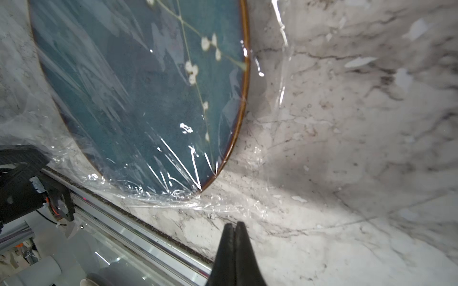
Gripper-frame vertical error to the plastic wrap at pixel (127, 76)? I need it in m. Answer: up 0.075
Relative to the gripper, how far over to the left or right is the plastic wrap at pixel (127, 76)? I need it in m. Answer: left 0.079
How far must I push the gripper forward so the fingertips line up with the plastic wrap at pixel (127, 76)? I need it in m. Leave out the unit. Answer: 0.066
